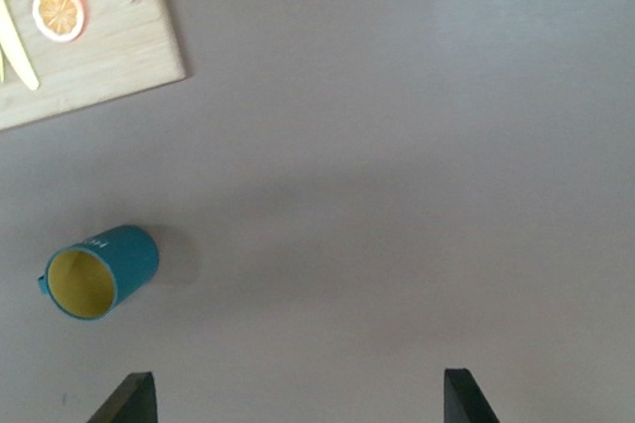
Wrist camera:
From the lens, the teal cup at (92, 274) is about 57 cm away.
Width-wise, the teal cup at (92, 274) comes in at 7 cm.
